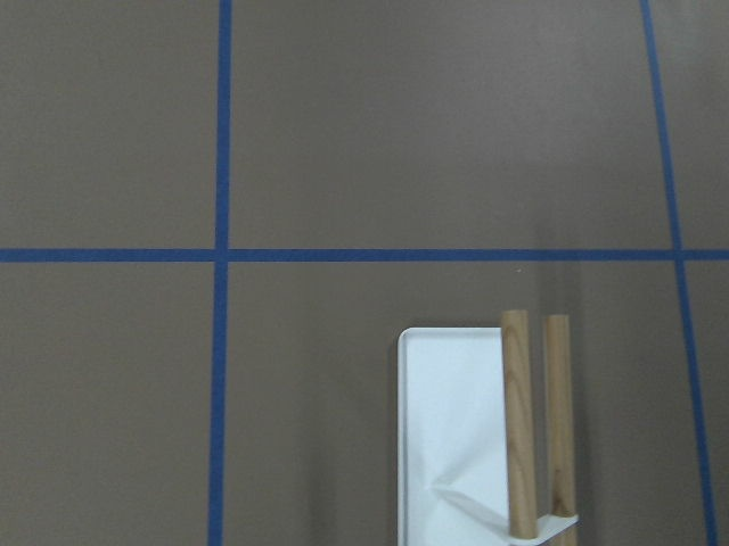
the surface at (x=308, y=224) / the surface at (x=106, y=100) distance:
7.1 in
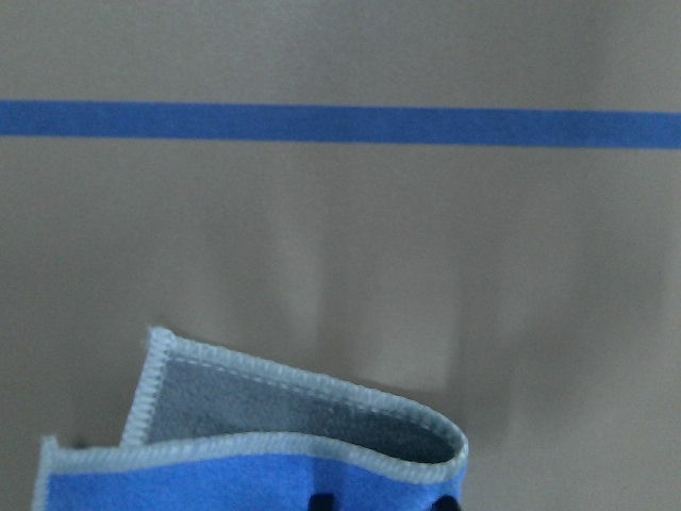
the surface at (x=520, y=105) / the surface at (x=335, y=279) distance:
2.9 in
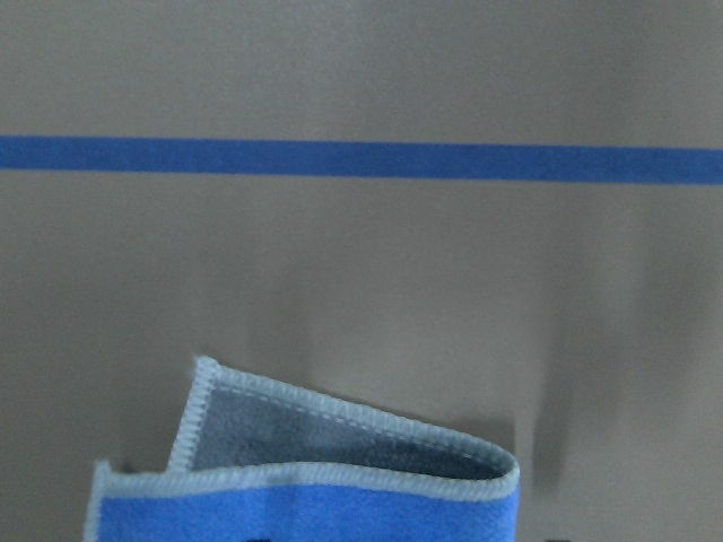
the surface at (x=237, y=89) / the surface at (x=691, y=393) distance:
6.6 in
